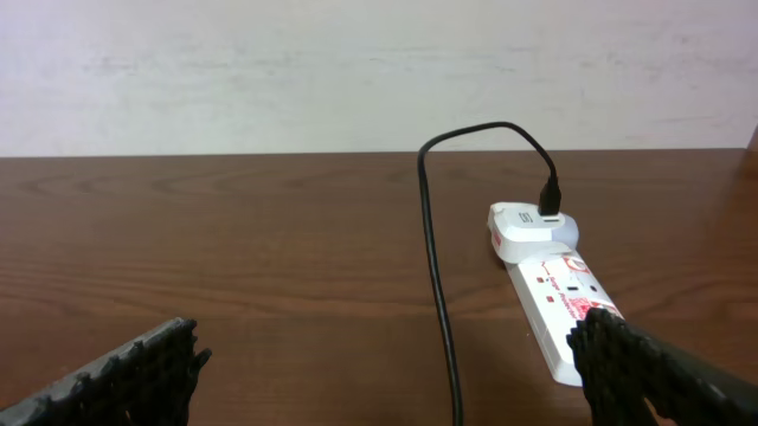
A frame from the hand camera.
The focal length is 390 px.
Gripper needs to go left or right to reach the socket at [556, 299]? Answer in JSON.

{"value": "right"}

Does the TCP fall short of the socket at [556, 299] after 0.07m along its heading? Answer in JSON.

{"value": true}

